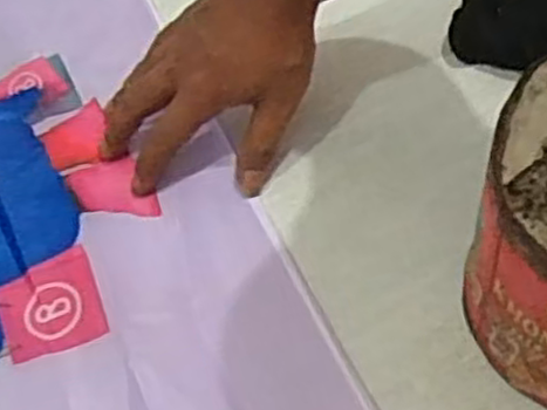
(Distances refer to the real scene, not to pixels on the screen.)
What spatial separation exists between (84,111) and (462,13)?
10.38 inches

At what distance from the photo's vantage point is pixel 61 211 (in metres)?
0.538

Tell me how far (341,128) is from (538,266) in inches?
9.46

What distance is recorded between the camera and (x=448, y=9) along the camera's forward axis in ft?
1.904

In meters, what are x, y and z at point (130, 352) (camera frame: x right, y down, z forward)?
(-0.079, 0.084, 0.486)

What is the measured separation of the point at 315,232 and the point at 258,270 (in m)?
0.043

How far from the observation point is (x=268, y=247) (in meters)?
0.510

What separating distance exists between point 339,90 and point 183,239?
0.476 feet

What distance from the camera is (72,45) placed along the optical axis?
0.613m

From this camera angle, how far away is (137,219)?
534mm

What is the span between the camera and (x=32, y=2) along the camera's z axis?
0.640 m

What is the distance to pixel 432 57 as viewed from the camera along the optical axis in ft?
1.850

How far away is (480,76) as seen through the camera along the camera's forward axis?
0.551 metres

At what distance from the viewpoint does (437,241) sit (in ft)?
1.629

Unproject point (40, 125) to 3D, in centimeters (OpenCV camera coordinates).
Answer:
(-15.3, -5.3, 57.5)

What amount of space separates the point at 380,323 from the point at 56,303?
0.631 feet

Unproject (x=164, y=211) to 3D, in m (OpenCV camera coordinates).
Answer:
(-0.066, 0.004, 0.535)

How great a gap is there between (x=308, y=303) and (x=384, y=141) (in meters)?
0.125
